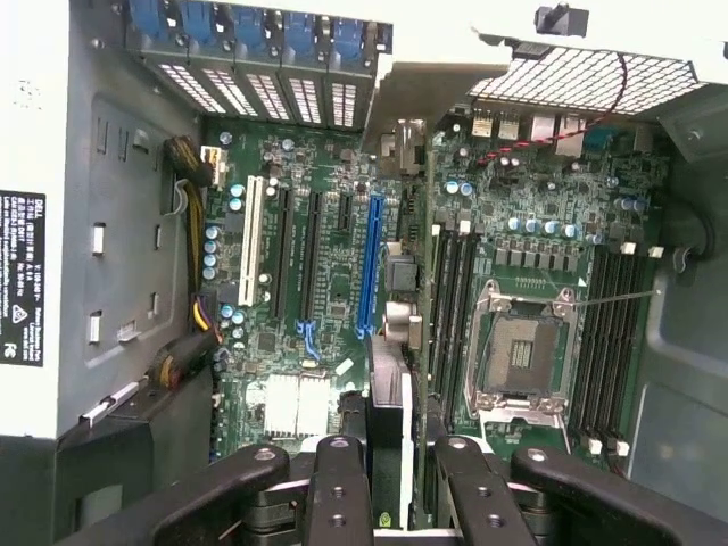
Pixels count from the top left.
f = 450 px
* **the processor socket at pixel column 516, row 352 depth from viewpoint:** 32.4 cm.
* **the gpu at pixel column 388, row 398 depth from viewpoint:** 12.1 cm.
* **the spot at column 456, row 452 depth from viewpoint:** 10.7 cm.
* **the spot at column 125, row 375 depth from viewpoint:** 22.5 cm.
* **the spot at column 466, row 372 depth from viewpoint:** 32.4 cm.
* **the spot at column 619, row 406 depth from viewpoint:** 32.9 cm.
